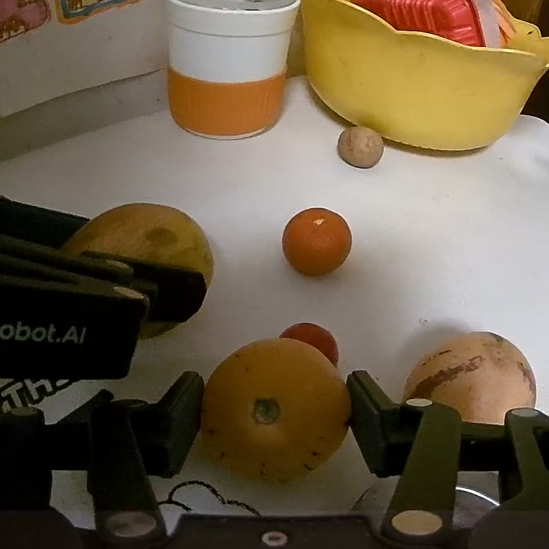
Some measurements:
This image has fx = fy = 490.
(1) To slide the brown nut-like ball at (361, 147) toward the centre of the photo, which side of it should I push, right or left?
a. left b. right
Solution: b.
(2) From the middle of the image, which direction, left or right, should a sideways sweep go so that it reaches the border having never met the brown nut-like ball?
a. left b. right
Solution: a.
